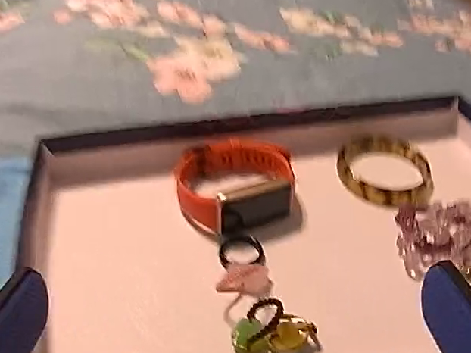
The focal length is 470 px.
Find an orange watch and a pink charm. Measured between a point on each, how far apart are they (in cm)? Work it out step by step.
Orange watch: at (256, 203), depth: about 23.7 cm
Pink charm: at (243, 278), depth: about 21.0 cm
Difference across the image: about 3.2 cm
Depth difference = 23.7 - 21.0 = 2.7 cm
Distance = sqrt(difference across the image^2 + depth difference^2) = sqrt(3.2^2 + 2.7^2) = 4.2 cm
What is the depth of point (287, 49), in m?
0.66
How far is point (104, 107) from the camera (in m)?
0.46
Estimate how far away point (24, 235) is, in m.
0.20
